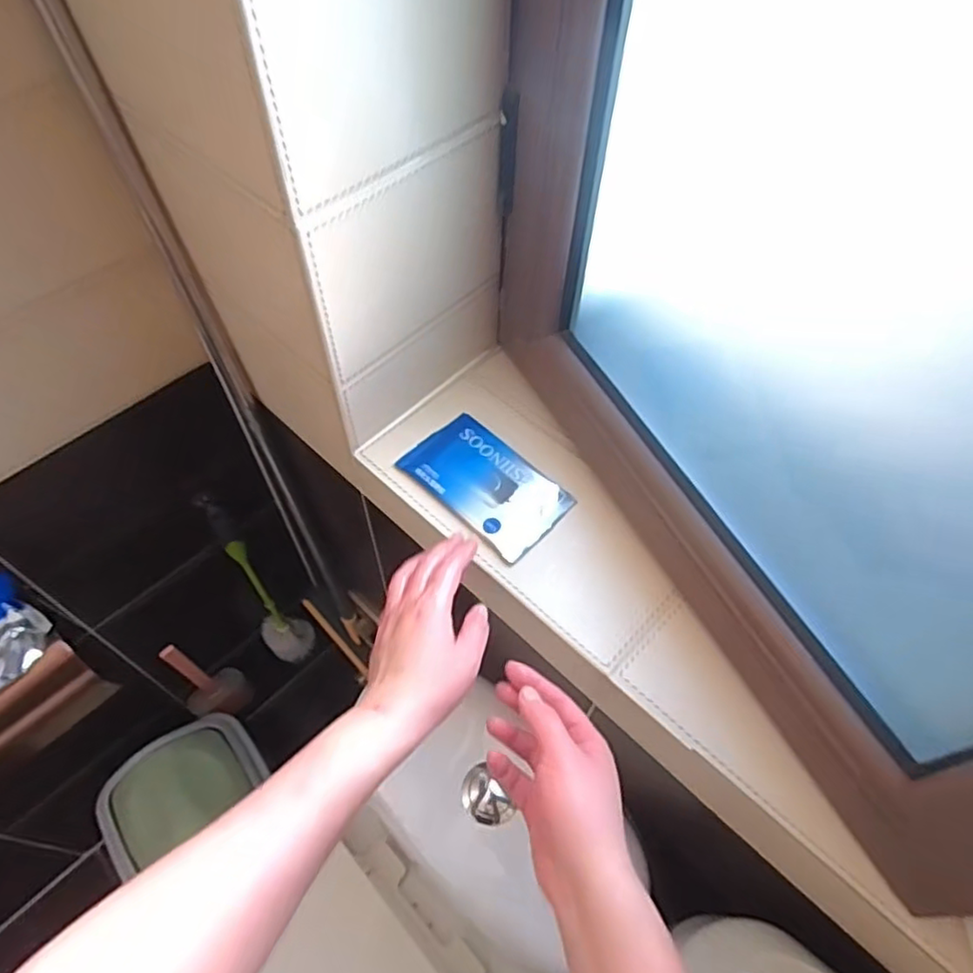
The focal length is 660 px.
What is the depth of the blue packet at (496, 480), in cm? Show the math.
Edges: (430, 434), (547, 535)
Physical size across the line of sight ≈ 13.8 cm
Size in pixels = √((547 - 430)² + (535 - 434)²) = 155 px
Distance from the camera = focal length · physical size / size in pixels = 660 · 13.8 / 155 = 58.8 cm
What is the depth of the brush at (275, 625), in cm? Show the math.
Edges: (225, 548), (310, 653)
Physical size across the line of sight ≈ 23.1 cm
Size in pixels = √((310 - 225)² + (653 - 548)²) = 135 px
Distance from the camera = focal length · physical size / size in pixels = 660 · 23.1 / 135 = 112.9 cm
